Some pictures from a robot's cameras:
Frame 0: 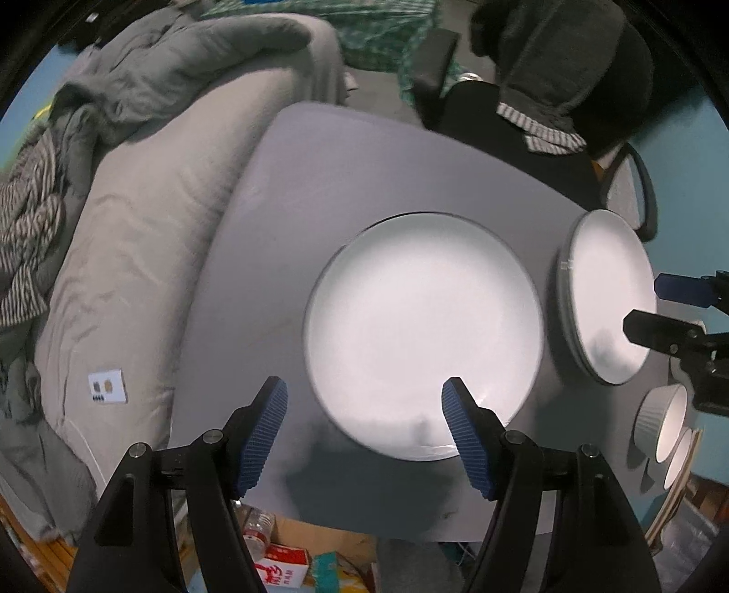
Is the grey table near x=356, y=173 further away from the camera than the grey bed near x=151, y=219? No.
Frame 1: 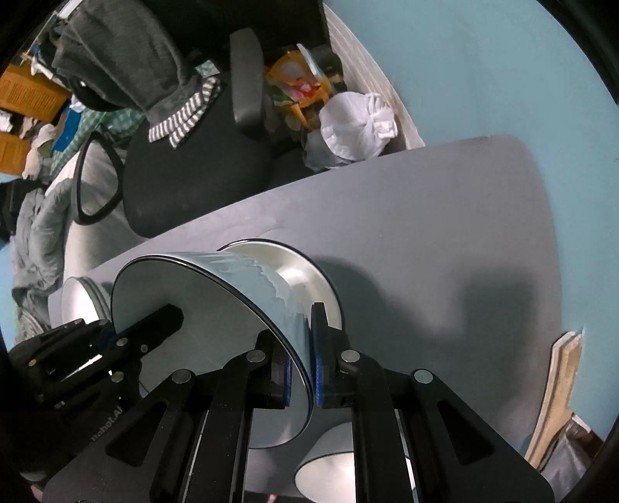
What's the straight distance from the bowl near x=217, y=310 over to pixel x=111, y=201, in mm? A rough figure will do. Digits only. 633
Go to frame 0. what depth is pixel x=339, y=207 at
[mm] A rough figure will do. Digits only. 214
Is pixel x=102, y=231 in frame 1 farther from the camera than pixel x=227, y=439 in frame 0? Yes.
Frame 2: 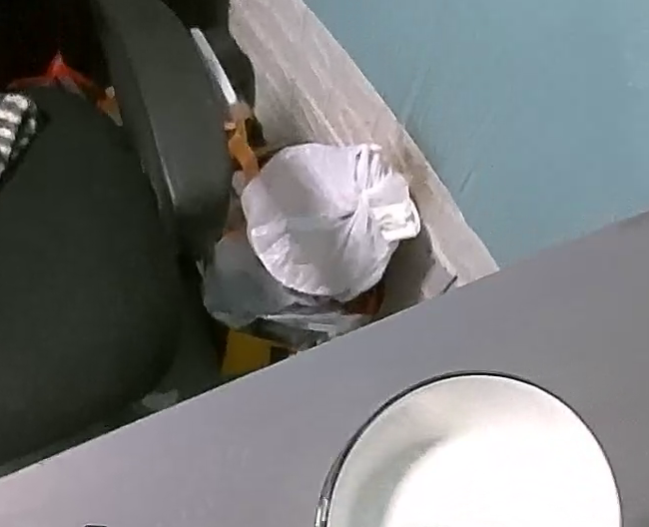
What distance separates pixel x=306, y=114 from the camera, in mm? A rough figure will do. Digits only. 935
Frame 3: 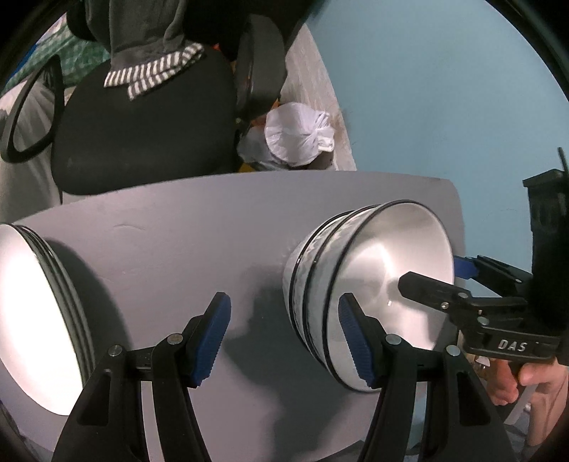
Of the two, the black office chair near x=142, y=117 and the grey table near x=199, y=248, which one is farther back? black office chair
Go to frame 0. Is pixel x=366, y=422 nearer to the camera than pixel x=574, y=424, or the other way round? pixel x=366, y=422
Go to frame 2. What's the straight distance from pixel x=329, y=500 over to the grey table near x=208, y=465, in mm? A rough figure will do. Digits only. 89
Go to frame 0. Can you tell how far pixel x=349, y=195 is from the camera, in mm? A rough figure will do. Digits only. 215
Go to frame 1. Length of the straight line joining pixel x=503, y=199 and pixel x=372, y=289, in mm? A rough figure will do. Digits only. 149
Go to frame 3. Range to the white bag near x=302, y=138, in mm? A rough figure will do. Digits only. 554
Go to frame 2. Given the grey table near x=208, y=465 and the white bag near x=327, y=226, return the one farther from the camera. white bag
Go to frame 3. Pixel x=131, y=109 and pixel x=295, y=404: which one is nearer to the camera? pixel x=295, y=404
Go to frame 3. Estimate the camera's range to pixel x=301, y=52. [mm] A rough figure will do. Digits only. 606
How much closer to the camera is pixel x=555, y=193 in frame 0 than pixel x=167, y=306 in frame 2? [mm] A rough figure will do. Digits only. 296
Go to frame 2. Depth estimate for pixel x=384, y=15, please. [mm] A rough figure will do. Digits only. 648
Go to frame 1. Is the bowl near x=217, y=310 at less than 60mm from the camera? No.
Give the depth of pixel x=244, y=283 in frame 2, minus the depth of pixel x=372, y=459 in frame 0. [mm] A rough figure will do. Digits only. 545
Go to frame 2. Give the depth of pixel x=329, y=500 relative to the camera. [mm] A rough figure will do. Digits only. 183
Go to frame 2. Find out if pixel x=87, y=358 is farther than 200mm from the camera Yes.
